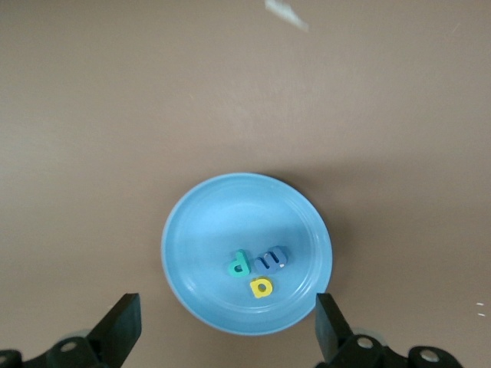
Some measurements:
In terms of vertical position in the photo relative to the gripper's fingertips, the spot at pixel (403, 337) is further down.
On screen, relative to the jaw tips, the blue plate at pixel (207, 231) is higher.
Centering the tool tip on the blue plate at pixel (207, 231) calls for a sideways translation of 1.5 inches to the left.
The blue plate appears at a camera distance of 14.2 inches.
